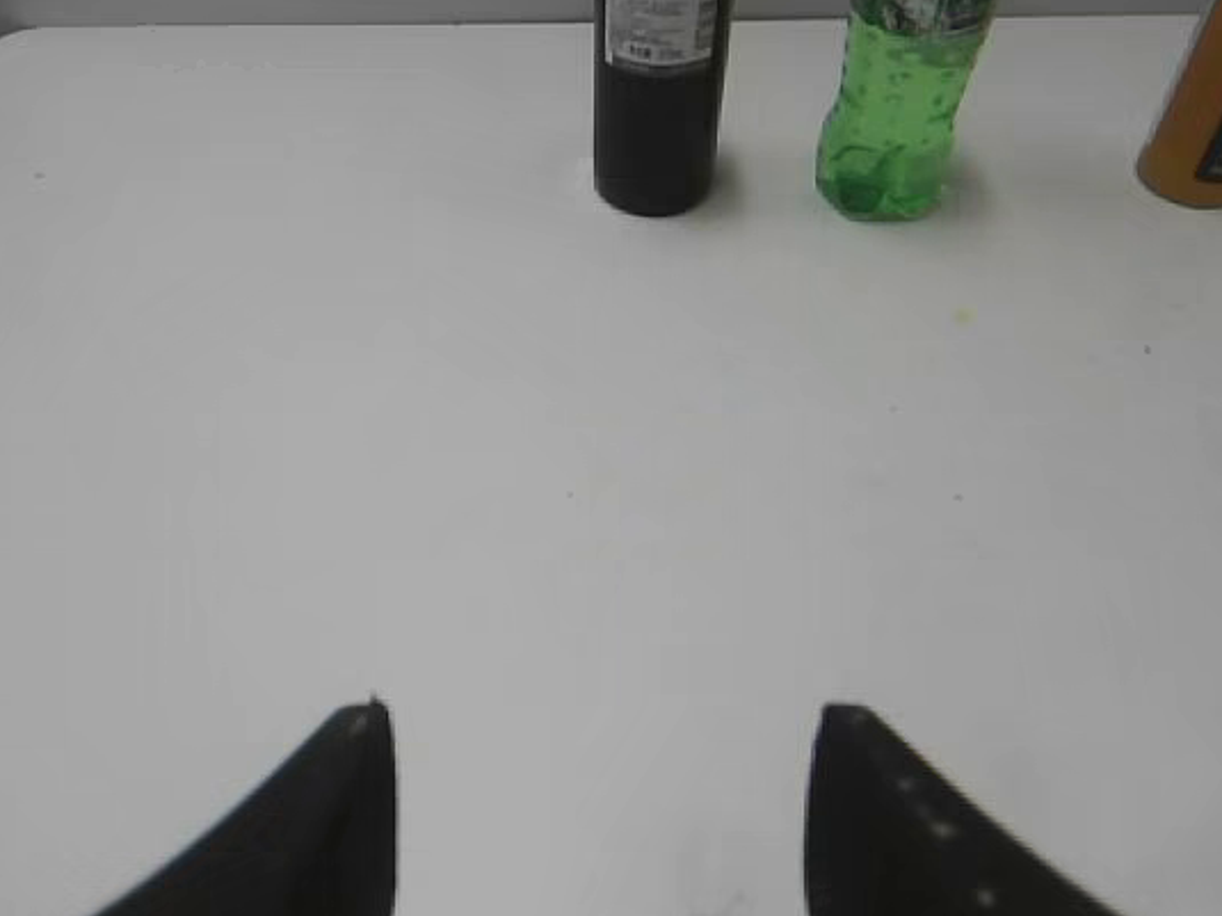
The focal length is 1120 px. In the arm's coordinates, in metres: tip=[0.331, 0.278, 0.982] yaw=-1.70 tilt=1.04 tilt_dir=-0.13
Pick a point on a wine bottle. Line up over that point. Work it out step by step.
Wine bottle: pixel (658, 21)
Where the gripper would land: below the picture
Gap right in the picture ≈ 0.030 m
Gap up in the picture ≈ 0.386 m
Picture right, in the arm's axes = (cos(yaw), sin(yaw)) = (cos(-1.70), sin(-1.70)) = (-0.129, -0.992)
Picture up, in the arm's axes = (-sin(yaw), cos(yaw)) = (0.992, -0.129)
Move = gap right × picture right + gap up × picture up = 0.030 × (-0.129, -0.992) + 0.386 × (0.992, -0.129) = (0.379, -0.080) m
Goal = tip + move = (0.331, 0.278) + (0.379, -0.080) = (0.710, 0.198) m
Distance to move = √(0.379² + (-0.080)²) = 0.387 m
Lined up already (within 0.02 m)? 0.387 ≥ 0.02, so no
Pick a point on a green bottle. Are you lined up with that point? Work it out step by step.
Green bottle: pixel (919, 26)
Where the gripper would land: below the picture
Gap right in the picture ≈ 0.136 m
Gap up in the picture ≈ 0.385 m
Picture right, in the arm's axes = (cos(yaw), sin(yaw)) = (cos(-1.70), sin(-1.70)) = (-0.129, -0.992)
Picture up, in the arm's axes = (-sin(yaw), cos(yaw)) = (0.992, -0.129)
Move = gap right × picture right + gap up × picture up = 0.136 × (-0.129, -0.992) + 0.385 × (0.992, -0.129) = (0.364, -0.185) m
Goal = tip + move = (0.331, 0.278) + (0.364, -0.185) = (0.695, 0.093) m
Distance to move = √(0.364² + (-0.185)²) = 0.408 m
Lined up (within 0.02 m)? 0.408 ≥ 0.02, so no
